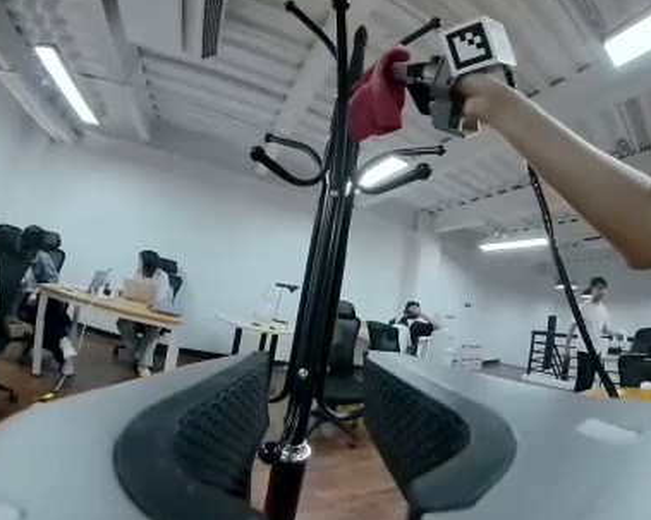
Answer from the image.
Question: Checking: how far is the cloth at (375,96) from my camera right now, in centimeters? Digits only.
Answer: 35.9

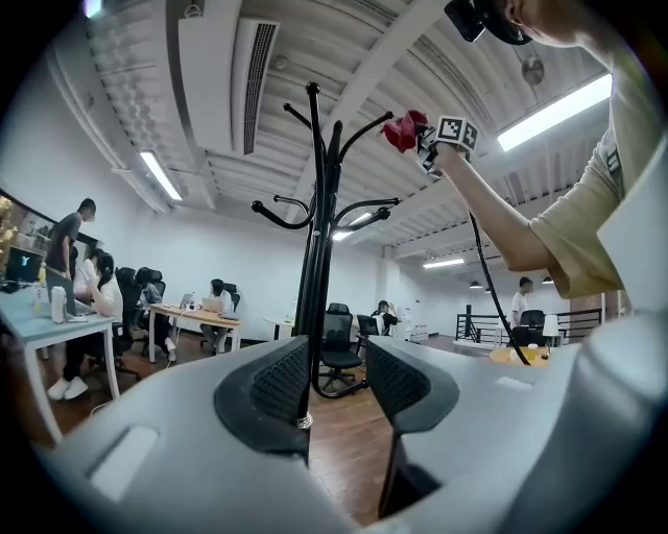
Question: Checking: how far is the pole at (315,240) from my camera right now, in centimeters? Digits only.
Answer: 28.4

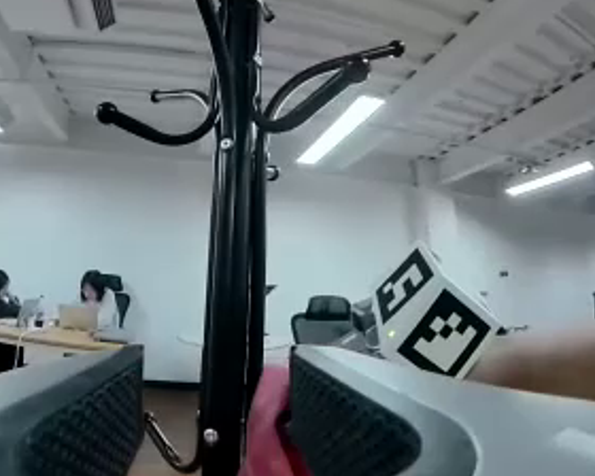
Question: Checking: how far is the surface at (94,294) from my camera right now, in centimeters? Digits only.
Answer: 230.3

